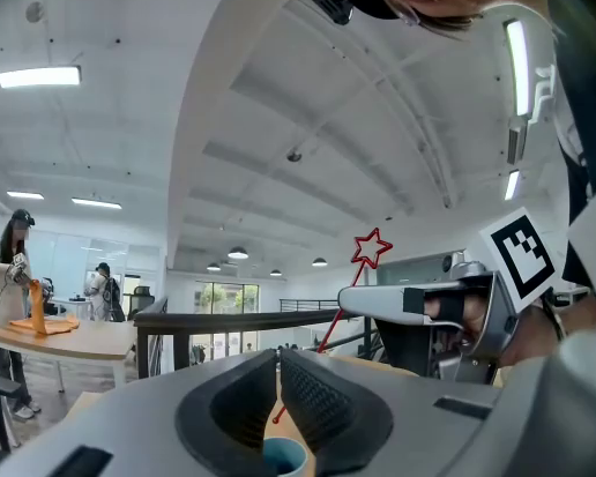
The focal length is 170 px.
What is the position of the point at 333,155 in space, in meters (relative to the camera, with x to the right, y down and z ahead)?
(0.733, -1.712, 3.477)

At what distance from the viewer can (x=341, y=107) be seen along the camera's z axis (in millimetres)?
2381

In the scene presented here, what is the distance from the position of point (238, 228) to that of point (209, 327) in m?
5.805

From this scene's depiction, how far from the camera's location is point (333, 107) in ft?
7.885

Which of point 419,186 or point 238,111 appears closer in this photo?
point 238,111

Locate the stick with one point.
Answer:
[328, 333]

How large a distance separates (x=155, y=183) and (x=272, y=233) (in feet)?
14.362

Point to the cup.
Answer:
(282, 461)

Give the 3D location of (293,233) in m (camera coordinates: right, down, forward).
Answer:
(-0.159, -0.191, 7.070)

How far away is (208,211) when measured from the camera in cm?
496.6

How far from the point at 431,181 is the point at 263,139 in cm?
416.4

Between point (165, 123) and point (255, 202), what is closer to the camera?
point (165, 123)

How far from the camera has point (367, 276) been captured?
6.699 m

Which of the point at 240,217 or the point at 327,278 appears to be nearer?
the point at 240,217

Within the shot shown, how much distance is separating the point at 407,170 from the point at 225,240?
6.497 metres

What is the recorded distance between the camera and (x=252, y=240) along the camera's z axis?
7107 mm

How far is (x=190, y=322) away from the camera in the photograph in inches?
22.68

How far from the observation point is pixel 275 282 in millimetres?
8366

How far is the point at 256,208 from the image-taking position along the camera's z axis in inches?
206.49
